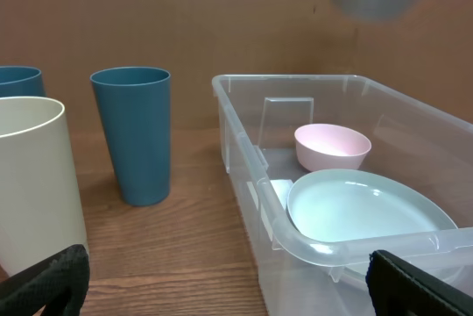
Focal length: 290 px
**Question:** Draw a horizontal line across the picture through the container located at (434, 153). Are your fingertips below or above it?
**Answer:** below

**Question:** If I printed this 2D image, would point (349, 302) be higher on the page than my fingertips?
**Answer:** no

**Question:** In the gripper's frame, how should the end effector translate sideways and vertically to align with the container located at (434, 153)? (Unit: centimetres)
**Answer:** 25.9 centimeters right, then 7.9 centimeters down

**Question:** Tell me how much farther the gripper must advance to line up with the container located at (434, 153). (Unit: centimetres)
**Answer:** 25.4 centimeters

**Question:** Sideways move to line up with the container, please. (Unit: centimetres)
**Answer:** 25.9 centimeters right

